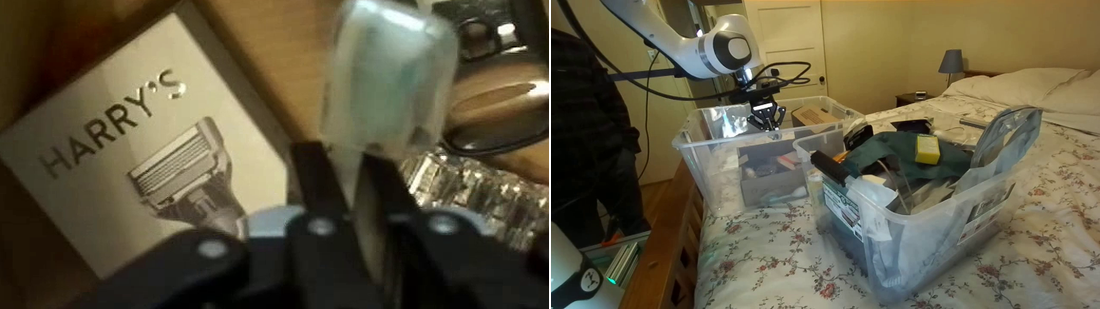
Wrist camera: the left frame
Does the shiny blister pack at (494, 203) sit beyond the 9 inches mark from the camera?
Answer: Yep
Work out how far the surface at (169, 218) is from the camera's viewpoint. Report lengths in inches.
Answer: 14.2 inches
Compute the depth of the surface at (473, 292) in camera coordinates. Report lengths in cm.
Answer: 10.8 centimetres
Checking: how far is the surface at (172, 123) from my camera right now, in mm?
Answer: 341 millimetres
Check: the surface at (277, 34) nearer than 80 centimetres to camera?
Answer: Yep
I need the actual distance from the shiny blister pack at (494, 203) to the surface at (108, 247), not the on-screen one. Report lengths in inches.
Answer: 7.1 inches
